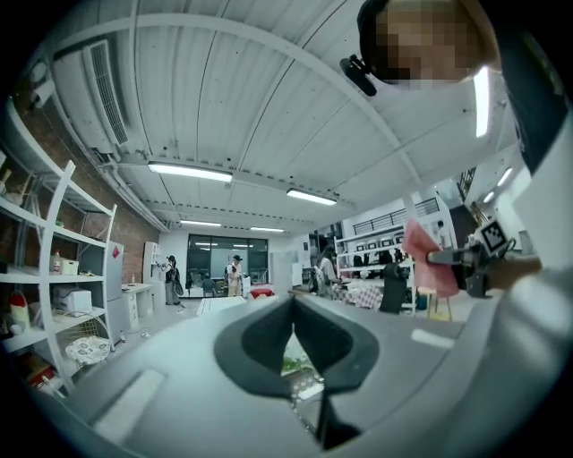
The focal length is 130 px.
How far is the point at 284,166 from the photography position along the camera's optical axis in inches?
87.17

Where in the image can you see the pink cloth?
(420,260)

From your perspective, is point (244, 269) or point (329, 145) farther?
point (244, 269)

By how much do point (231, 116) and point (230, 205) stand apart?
8.206ft

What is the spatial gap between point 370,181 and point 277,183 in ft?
6.75

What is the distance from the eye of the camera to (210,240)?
16.007ft

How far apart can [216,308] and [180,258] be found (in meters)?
4.29

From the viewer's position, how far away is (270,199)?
3.35 metres

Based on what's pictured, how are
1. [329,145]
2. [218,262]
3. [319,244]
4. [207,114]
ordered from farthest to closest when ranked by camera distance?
[319,244]
[218,262]
[329,145]
[207,114]

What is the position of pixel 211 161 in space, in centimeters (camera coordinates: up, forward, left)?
(109.9, 187.6, 129.6)

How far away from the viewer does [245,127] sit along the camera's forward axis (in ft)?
4.63

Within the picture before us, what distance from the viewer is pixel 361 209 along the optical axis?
3785 millimetres

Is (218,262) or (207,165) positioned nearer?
(207,165)

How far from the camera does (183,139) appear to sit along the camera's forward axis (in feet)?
4.42

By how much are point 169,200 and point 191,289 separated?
3.39m

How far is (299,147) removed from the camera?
181.2cm

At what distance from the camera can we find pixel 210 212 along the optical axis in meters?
3.56

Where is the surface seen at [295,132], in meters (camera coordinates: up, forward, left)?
(1.273, 1.562, -0.062)
